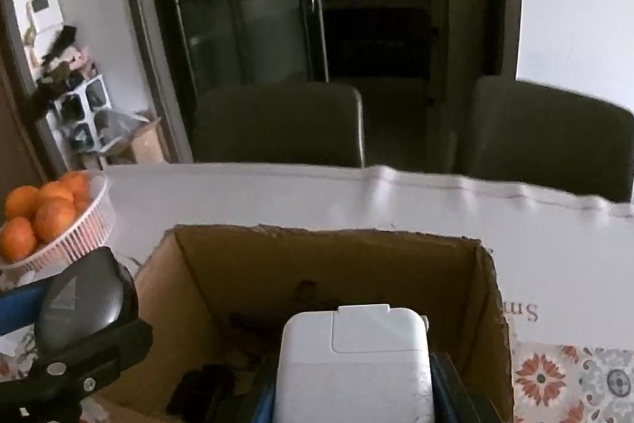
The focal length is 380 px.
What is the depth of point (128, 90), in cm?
147.2
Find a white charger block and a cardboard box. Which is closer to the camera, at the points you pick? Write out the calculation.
White charger block: pixel (353, 398), depth ≈ 9.4 cm
Cardboard box: pixel (211, 284), depth ≈ 29.5 cm
Depths: 9.4 < 29.5
Closer to the camera: white charger block
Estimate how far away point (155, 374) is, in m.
0.250
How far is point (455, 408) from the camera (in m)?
0.086
